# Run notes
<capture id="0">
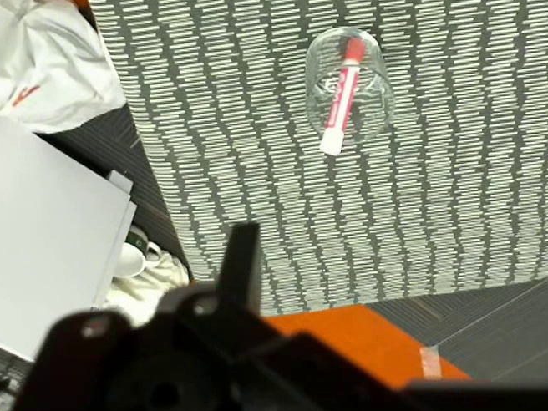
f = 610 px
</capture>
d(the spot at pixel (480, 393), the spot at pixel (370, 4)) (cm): 53
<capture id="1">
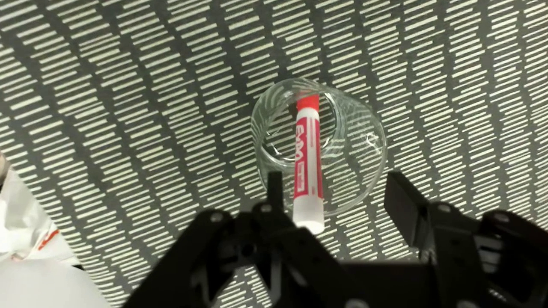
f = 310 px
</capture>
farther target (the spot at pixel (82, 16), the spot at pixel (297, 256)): spot at pixel (82, 16)
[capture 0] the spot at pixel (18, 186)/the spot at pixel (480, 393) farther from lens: spot at pixel (18, 186)
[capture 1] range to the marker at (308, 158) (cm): 20
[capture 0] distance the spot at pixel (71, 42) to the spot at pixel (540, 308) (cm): 140
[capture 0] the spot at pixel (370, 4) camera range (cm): 57
